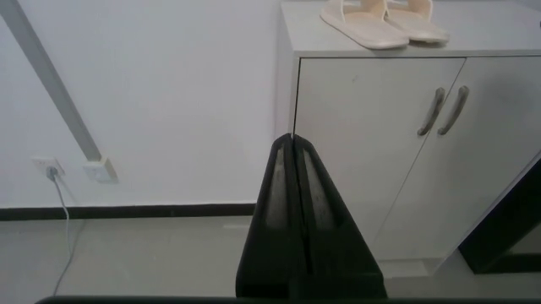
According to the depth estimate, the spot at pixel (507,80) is 39 centimetres from the camera.
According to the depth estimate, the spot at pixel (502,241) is 69 centimetres from the camera.
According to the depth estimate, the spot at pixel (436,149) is 46 centimetres from the camera.
